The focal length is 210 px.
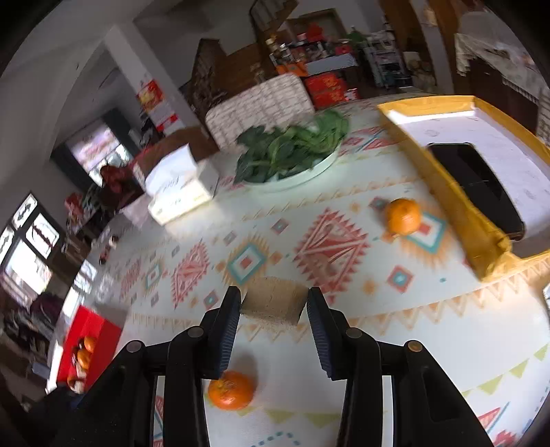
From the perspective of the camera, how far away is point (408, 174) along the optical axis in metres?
0.20

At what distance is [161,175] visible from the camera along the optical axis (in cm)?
36.7

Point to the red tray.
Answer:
(90, 339)

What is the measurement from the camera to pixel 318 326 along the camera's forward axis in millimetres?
88

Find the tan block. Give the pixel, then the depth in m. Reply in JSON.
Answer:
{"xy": [274, 304], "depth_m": 0.112}

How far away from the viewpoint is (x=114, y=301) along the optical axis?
31.7 centimetres

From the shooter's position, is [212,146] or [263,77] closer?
[212,146]

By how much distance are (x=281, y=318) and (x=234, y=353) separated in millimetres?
86

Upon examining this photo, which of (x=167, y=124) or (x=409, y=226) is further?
(x=167, y=124)

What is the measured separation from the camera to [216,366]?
0.213 feet

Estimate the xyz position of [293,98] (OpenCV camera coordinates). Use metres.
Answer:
(0.081, -0.520, 0.666)

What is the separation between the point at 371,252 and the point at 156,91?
2.79m

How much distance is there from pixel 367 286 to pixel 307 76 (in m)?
2.64

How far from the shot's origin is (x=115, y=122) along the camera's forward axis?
4.46 meters

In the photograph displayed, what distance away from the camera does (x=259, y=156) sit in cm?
29.4

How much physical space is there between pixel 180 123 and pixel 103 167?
71.32 inches

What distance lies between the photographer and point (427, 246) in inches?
5.65

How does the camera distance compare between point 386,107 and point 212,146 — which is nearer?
point 386,107

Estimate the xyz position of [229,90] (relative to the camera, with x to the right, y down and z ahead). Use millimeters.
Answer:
(-742, -2575, 3003)
